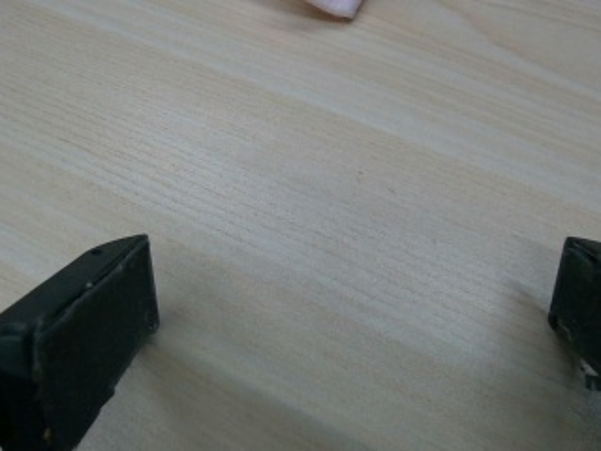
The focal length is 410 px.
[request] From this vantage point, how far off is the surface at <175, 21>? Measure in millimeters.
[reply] Somewhere near 148 mm.
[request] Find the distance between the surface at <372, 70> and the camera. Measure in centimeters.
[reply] The surface at <372, 70> sits about 13.3 cm away.
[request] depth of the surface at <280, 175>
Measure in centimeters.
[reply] I'd say 11.5 cm.
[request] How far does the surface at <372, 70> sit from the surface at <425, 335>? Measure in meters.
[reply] roughly 0.086 m
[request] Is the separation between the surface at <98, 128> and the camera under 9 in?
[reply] yep
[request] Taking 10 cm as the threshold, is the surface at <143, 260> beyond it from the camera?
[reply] nope
